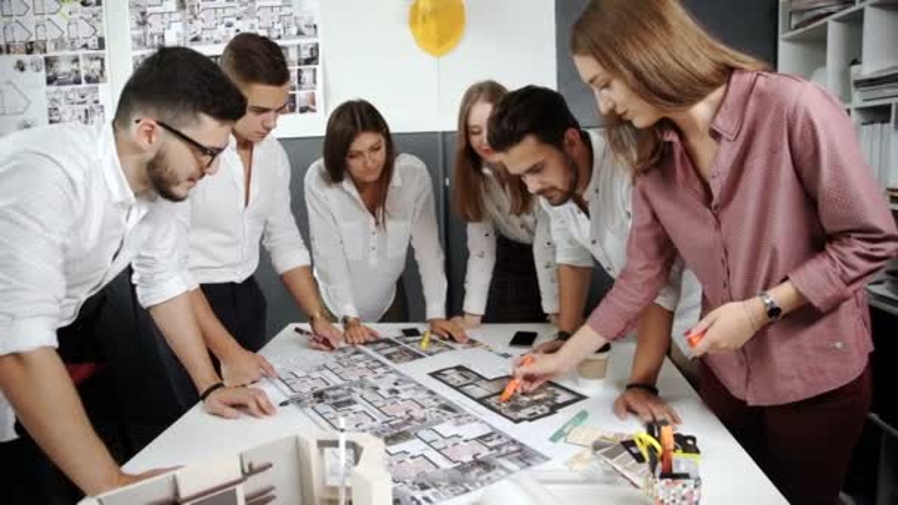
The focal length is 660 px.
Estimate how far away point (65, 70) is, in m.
3.03
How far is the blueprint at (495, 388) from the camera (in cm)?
134.8
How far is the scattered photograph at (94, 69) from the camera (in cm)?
301.6
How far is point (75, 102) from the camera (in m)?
3.04
